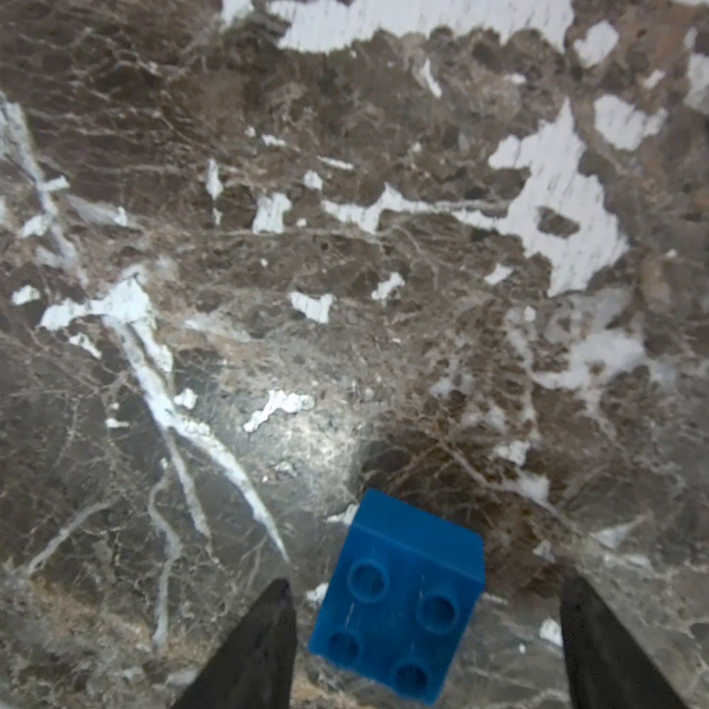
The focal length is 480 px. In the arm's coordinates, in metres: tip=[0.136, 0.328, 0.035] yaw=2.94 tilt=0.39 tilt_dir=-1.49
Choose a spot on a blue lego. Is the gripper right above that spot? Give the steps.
Blue lego: at (408, 579)
Going straight down, the gripper lands at: (424, 581)
Error right in the picture ≈ -0.004 m
Error up in the picture ≈ 0.000 m
Picture right, in the arm's axes = (cos(yaw), sin(yaw)) = (cos(2.94), sin(2.94)) = (-0.980, 0.200)
Picture up, in the arm's axes = (-sin(yaw), cos(yaw)) = (-0.200, -0.980)
Move = error right × picture right + error up × picture up = -0.004 × (-0.980, 0.200) + 0.000 × (-0.200, -0.980) = (0.004, -0.001) m
Goal = tip + move = (0.136, 0.328) + (0.004, -0.001) = (0.140, 0.327) m
Length of the move = √(0.004² + (-0.001)²) = 0.004 m
Lined up (within 0.02 m)? 0.004 < 0.02, so yes
